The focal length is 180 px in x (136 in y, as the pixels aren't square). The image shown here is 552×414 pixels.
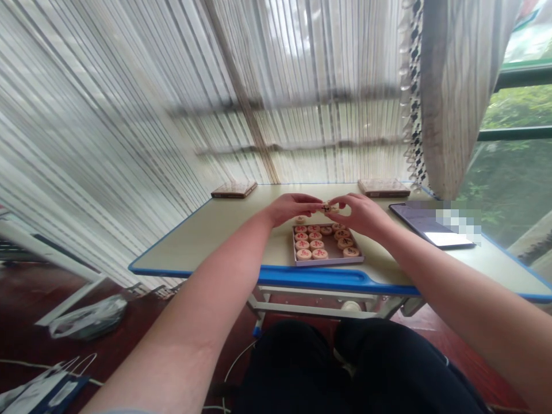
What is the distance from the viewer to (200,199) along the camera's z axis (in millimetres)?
669

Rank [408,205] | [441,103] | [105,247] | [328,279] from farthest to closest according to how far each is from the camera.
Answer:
[105,247], [408,205], [441,103], [328,279]

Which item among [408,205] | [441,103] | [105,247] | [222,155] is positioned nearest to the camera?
[441,103]

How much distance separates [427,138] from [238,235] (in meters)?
0.47

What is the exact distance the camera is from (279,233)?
15.69 inches

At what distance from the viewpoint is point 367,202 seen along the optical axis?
0.30 m

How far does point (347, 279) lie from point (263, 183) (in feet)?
1.67

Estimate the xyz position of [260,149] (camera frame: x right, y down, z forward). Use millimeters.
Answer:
(-46, -234, 557)

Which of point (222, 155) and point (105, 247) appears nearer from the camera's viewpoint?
point (222, 155)

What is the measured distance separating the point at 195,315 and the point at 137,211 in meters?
0.64

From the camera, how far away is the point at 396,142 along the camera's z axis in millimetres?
468

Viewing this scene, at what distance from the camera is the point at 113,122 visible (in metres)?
0.46

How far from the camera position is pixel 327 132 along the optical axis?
469 millimetres

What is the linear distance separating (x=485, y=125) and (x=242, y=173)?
5802 millimetres

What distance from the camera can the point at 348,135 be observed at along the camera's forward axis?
479 mm

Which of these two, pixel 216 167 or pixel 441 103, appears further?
pixel 216 167

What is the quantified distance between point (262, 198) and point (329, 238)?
364 mm

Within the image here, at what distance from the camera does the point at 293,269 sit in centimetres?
29.8

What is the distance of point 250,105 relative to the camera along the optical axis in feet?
1.52

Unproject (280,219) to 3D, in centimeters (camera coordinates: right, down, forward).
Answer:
(1.1, 3.2, 34.8)

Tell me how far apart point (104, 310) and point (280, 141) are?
1.50 m

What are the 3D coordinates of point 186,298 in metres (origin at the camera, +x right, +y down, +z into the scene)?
(-0.103, 0.142, 0.221)

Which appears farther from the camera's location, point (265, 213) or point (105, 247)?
point (105, 247)
